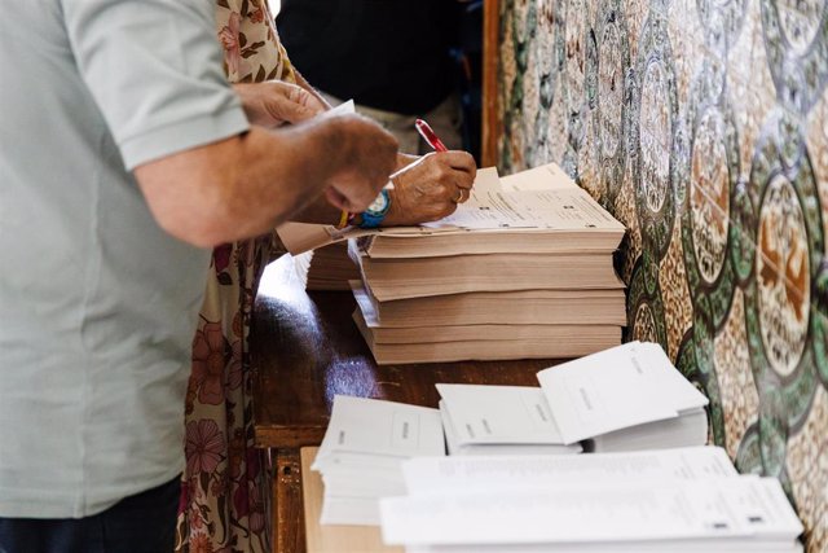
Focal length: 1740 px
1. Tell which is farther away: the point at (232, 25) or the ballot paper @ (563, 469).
the point at (232, 25)
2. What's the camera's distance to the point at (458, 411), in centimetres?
162.3cm
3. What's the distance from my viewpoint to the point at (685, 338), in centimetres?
166.4cm
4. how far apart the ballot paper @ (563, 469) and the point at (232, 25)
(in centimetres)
64.2cm
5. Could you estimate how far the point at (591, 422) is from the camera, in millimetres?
1588mm
